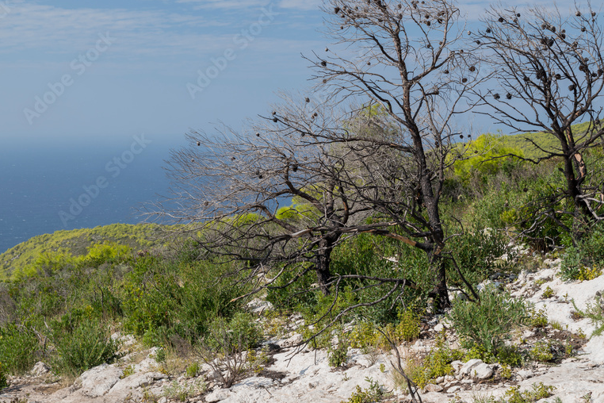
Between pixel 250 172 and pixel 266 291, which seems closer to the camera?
pixel 250 172

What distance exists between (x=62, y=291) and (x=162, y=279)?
4308 millimetres

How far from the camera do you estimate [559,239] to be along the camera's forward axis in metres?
6.80

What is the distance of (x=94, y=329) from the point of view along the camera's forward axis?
276 inches

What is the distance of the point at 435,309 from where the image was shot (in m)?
5.87

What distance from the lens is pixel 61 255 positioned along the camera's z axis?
17.1 m

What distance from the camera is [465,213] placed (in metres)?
9.70

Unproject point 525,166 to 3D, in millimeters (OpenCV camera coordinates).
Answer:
(5519, -844, 12127)

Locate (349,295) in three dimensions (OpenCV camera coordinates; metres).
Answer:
(0.62, 1.22, 6.21)

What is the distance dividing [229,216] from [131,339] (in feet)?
9.49

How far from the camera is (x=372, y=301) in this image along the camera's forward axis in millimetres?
5626

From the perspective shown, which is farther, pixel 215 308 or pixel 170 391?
pixel 215 308

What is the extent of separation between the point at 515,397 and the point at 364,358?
1865 millimetres

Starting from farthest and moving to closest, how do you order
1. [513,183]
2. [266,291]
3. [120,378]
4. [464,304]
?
1. [513,183]
2. [266,291]
3. [120,378]
4. [464,304]

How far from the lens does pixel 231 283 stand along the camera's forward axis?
24.0ft

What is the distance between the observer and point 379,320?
5732 millimetres

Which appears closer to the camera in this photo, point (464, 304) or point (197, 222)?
point (464, 304)

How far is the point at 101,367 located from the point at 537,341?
5465 mm

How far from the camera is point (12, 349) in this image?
22.1ft

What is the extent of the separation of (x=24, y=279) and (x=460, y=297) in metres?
13.2

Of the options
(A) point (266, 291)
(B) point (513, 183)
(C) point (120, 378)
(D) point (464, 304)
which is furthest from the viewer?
(B) point (513, 183)

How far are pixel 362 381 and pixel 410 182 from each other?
247cm

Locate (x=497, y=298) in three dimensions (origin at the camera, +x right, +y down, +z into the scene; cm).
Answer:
(200, 100, 499)
